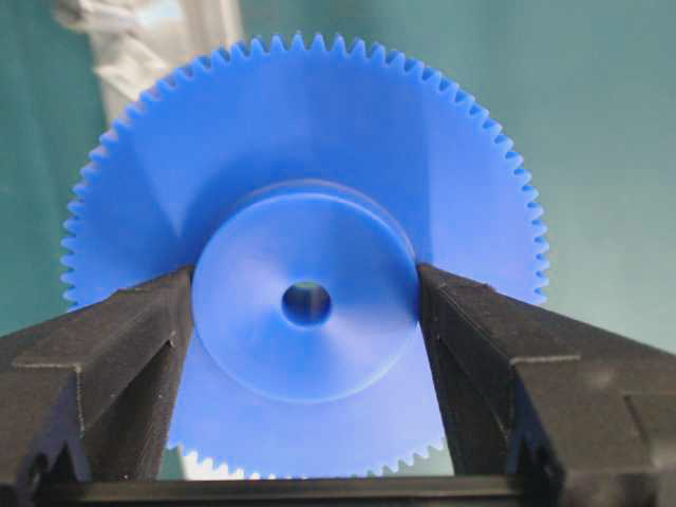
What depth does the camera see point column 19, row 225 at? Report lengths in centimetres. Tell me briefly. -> The camera is separated from point column 19, row 225 by 34.9 centimetres.
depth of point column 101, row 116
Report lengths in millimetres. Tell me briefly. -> From where the picture was taken, point column 101, row 116 is about 333 millimetres away.
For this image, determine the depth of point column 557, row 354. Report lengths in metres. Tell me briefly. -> Point column 557, row 354 sits 0.099 metres from the camera.
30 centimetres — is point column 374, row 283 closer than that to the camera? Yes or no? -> yes
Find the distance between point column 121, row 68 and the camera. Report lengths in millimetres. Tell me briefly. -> Point column 121, row 68 appears at a camera distance of 319 millimetres.
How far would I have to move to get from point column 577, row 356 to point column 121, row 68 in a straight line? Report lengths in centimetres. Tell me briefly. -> Taking depth into account, point column 577, row 356 and point column 121, row 68 are 27.8 centimetres apart.
